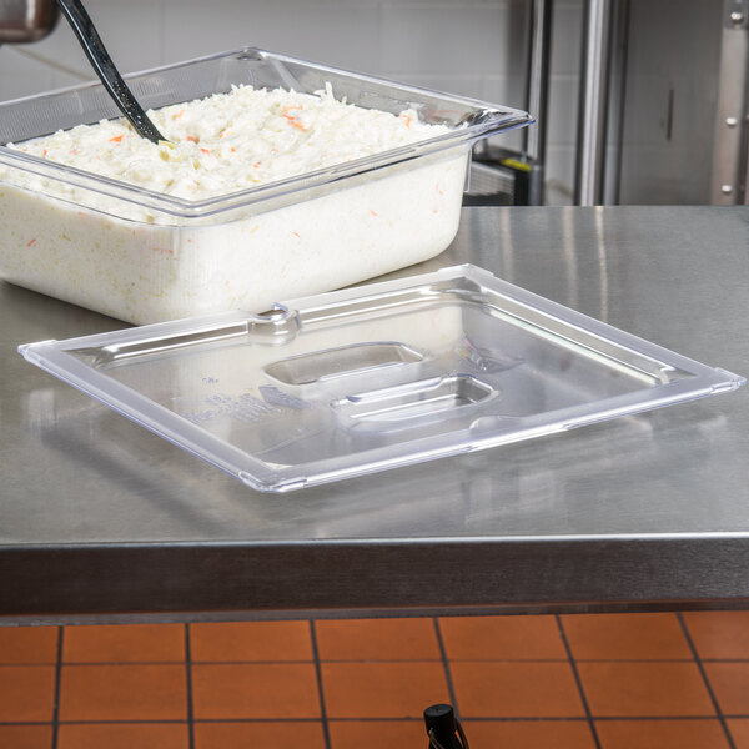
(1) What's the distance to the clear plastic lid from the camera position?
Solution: 1.151 meters
